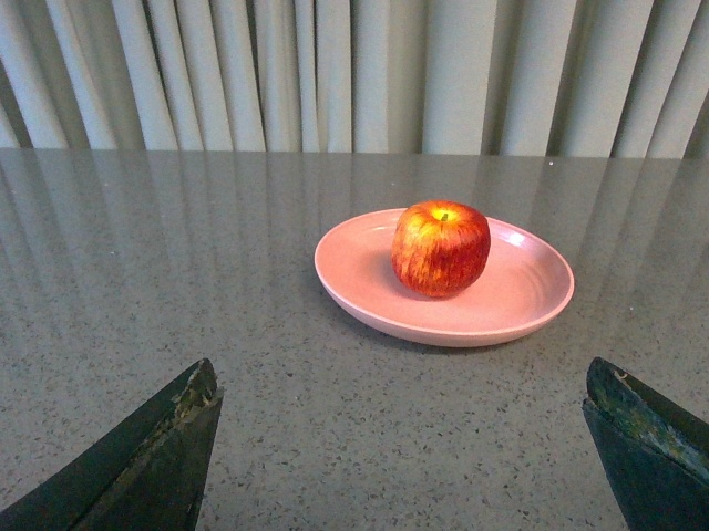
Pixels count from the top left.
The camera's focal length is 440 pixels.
More than 1100 mm between the camera and the surface at (279, 34)? Return a boolean.
Answer:
false
What distance separates the surface at (279, 34) from the surface at (533, 221), in millimetres?
Answer:
433 mm
If I drew a straight line from the surface at (660, 422) to the surface at (307, 305), how long would it be, in millimetres?
Answer:
268 mm
How far from the surface at (232, 277) is the surface at (551, 169), in millimetres?
Answer:
521 mm
